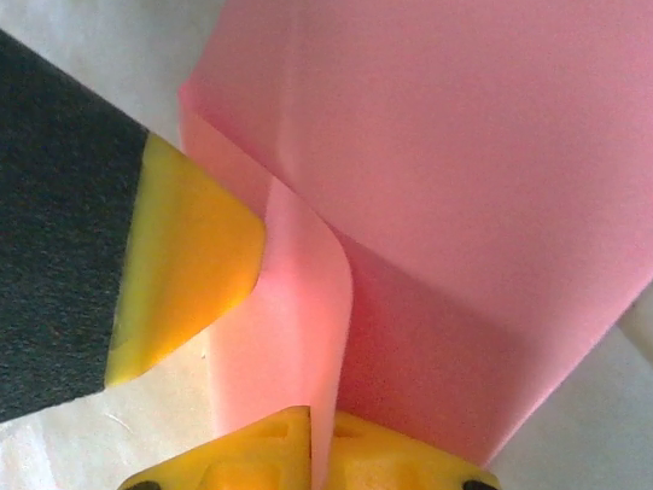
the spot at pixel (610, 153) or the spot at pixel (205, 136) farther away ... The spot at pixel (205, 136)
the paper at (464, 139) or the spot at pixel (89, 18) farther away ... The spot at pixel (89, 18)
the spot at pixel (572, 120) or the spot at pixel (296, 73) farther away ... The spot at pixel (296, 73)
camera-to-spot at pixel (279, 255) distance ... 0.098 metres
